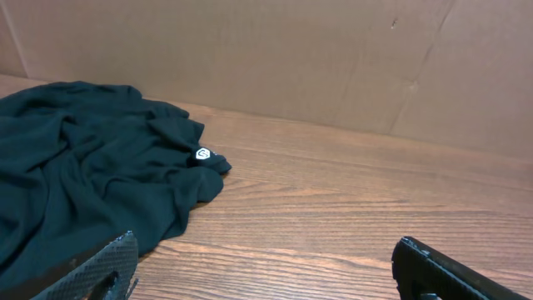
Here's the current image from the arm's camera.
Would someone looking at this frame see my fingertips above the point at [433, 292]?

Yes.

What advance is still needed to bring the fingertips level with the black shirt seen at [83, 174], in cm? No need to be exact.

19 cm.

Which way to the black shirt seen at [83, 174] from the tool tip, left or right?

Left.

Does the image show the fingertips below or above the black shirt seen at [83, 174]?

Below.

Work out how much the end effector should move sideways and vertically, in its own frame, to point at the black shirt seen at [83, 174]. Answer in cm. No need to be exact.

Left 20 cm and down 8 cm.

